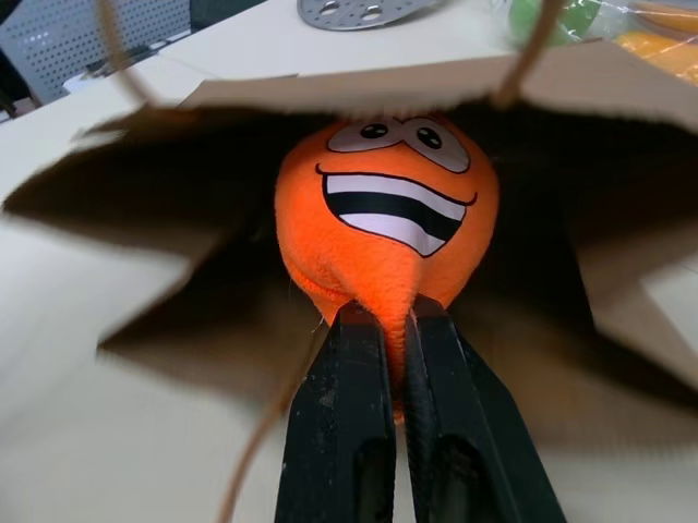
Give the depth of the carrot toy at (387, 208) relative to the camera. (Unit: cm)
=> 10.2 cm
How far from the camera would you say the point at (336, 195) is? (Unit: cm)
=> 10.6 cm
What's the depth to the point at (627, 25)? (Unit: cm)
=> 35.6 cm
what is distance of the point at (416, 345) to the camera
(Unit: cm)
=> 7.5 cm
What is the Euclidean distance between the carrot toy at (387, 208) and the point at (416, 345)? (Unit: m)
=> 0.038 m
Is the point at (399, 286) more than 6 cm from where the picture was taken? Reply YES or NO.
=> YES
